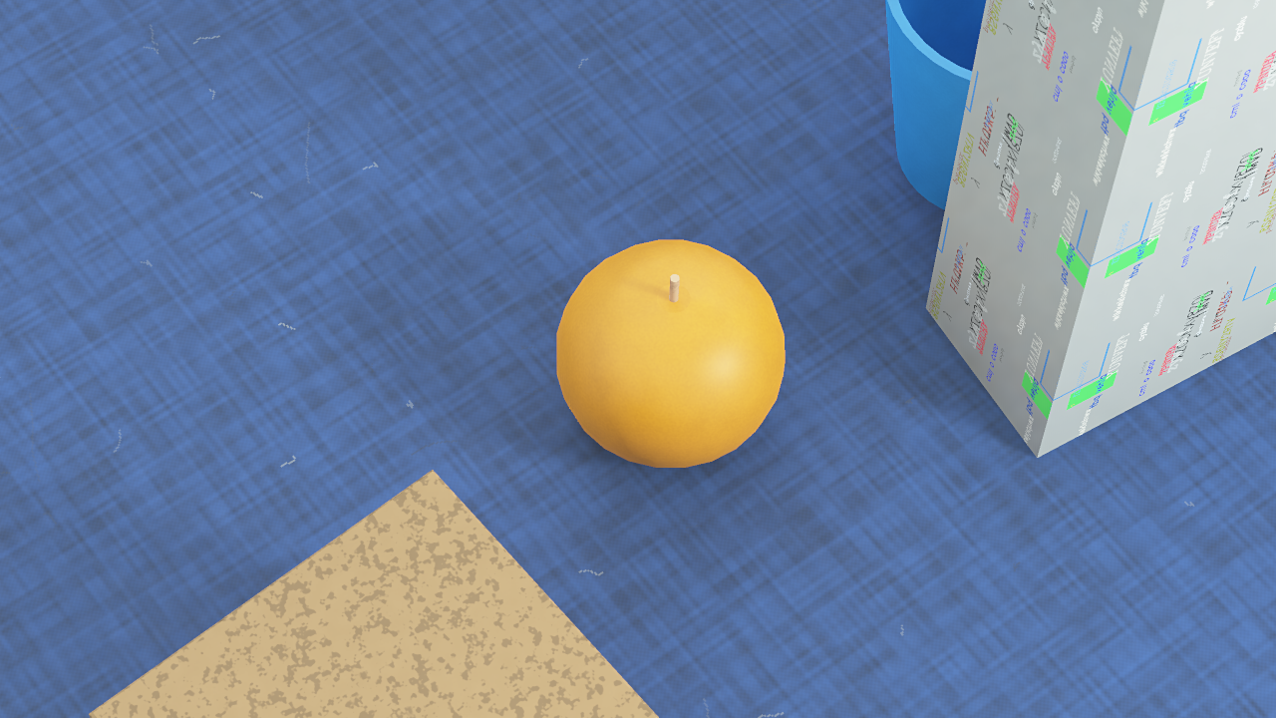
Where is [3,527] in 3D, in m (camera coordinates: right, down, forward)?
(-0.174, 0.046, 0.838)

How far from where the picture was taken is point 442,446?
0.854 m

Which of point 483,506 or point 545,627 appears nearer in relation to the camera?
point 545,627

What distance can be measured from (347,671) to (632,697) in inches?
2.69

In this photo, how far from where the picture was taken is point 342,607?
2.413 feet

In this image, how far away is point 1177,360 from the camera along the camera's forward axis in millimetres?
854

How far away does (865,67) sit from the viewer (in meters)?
0.923

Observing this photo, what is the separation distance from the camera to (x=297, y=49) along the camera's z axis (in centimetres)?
92.2

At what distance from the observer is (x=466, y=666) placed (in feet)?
2.389

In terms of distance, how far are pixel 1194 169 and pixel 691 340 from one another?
5.54 inches

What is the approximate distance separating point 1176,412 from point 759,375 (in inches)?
5.10

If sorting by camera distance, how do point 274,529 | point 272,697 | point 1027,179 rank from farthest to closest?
point 274,529 > point 1027,179 > point 272,697

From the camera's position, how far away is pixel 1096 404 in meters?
0.847

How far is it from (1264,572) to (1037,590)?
63mm

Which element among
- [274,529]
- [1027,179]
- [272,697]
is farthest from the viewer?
[274,529]

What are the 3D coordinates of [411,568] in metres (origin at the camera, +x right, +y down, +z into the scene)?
(-0.055, 0.051, 0.741)

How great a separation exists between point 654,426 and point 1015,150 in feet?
0.398

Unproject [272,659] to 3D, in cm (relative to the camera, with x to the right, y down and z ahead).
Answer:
(-8.7, 7.2, 72.8)

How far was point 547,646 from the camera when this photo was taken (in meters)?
0.731

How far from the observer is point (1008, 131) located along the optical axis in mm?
776

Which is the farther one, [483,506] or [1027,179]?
[483,506]
